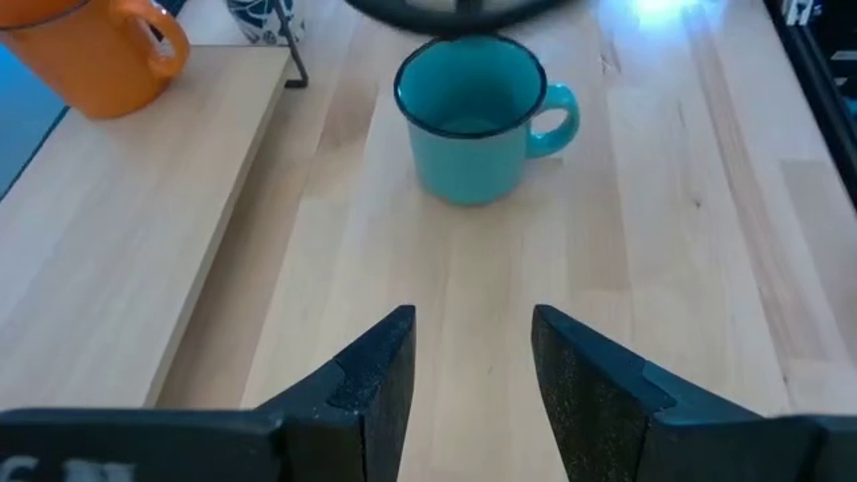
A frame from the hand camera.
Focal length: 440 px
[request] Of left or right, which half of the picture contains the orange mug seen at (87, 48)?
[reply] Left
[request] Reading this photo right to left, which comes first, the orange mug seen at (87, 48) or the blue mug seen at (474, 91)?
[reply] The blue mug
